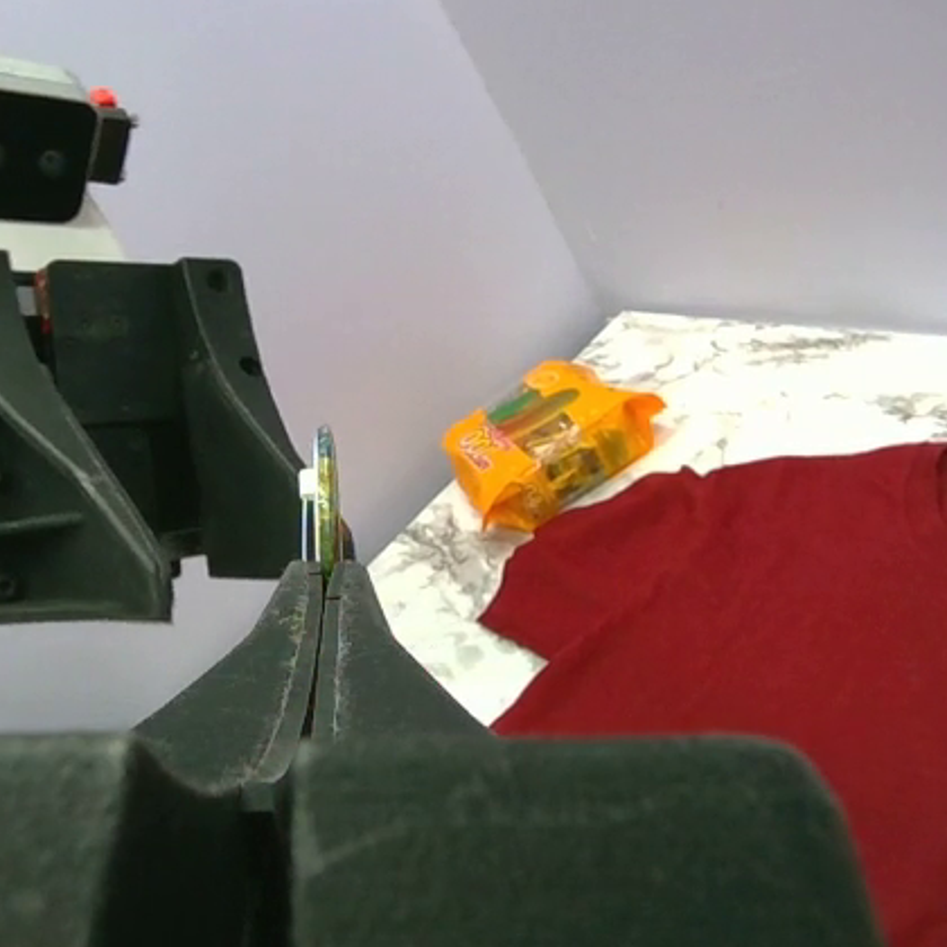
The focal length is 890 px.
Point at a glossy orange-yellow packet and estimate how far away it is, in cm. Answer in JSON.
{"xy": [533, 452], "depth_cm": 77.5}
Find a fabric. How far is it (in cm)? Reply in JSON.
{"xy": [864, 609], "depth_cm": 55.9}
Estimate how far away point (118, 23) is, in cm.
72.2
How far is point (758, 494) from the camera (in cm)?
67.7
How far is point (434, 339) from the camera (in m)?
0.93
